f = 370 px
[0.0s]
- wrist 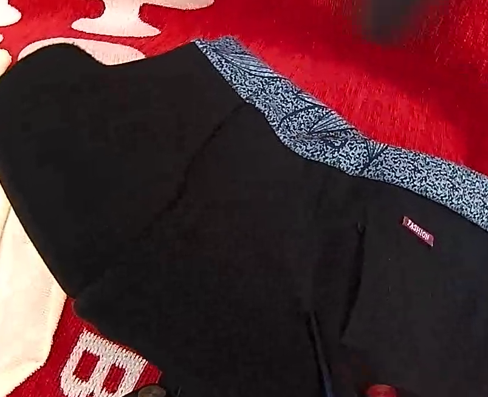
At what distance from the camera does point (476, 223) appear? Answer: I'd estimate 14.6 cm.
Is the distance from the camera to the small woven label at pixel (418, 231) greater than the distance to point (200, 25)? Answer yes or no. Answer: no
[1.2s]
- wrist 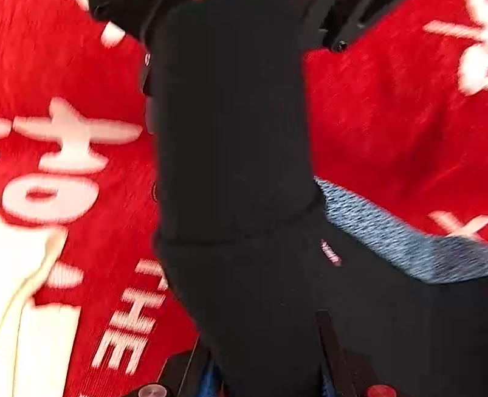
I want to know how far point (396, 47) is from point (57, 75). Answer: About 32.0 cm apart.
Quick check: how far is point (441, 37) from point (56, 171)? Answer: About 36.1 cm, straight-line.
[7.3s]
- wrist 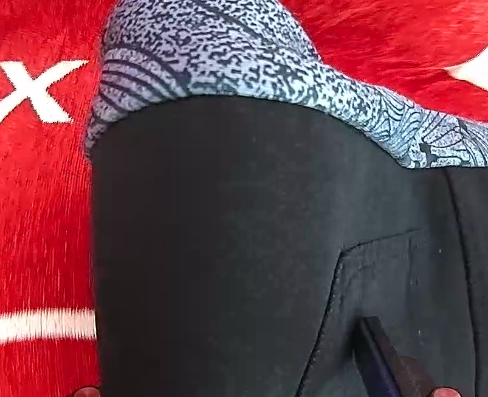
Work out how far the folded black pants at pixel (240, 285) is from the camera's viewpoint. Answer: About 7.6 cm.
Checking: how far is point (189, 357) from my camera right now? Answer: The depth is 7.0 cm.
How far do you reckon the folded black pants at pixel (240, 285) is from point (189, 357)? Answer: Roughly 1.8 cm in a straight line.
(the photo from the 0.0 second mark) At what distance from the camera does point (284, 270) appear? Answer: It's about 12.6 cm away.
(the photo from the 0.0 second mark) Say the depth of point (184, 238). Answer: That's 11.9 cm.
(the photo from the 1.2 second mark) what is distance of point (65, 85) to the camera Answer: Close to 34.5 cm.
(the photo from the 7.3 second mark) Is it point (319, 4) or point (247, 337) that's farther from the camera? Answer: The farther one is point (319, 4).
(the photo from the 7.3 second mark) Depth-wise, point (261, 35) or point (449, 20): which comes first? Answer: Point (261, 35), it seems.
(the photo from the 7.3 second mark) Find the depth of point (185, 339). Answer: I'd say 7.1 cm.
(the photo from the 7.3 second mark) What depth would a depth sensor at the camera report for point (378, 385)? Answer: I'd estimate 8.1 cm.
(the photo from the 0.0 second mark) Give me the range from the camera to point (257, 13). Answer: About 23.1 cm from the camera.
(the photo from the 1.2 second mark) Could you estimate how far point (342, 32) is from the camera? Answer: Estimated at 10.7 cm.
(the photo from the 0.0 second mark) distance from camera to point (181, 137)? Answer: Close to 13.4 cm.
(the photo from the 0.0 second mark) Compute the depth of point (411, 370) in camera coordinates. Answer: I'd say 11.7 cm.
